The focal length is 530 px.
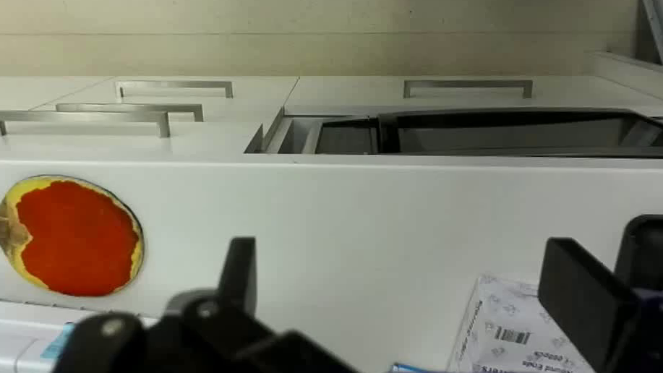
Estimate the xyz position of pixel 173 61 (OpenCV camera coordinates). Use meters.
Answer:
(-0.426, -0.339, 1.416)

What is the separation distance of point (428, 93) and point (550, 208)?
55.8cm

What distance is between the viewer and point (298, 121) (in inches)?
38.38

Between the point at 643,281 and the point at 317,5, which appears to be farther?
the point at 317,5

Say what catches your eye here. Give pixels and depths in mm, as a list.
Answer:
- red paddle (77, 238): 594 mm
- paper filter box (518, 327): 550 mm

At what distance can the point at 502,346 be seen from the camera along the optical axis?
1.836 feet

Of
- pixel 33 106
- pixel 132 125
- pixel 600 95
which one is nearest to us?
pixel 132 125

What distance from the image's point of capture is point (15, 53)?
4.612 feet

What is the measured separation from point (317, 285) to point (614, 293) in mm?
512

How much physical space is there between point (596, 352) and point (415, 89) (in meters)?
1.007

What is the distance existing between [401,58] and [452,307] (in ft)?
3.022

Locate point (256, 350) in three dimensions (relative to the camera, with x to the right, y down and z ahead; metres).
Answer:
(-0.013, 0.029, 0.093)

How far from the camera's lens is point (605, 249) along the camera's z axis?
589 mm

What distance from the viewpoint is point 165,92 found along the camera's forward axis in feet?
3.465

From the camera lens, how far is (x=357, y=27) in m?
1.387

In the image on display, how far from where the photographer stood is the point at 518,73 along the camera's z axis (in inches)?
55.77

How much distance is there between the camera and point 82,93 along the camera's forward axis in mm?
1016

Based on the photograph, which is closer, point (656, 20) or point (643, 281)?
point (643, 281)
